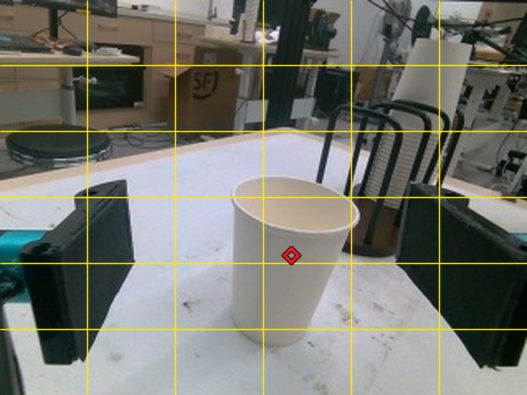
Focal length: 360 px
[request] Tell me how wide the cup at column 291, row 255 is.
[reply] 0.059 m
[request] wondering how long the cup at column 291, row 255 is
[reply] 0.104 m
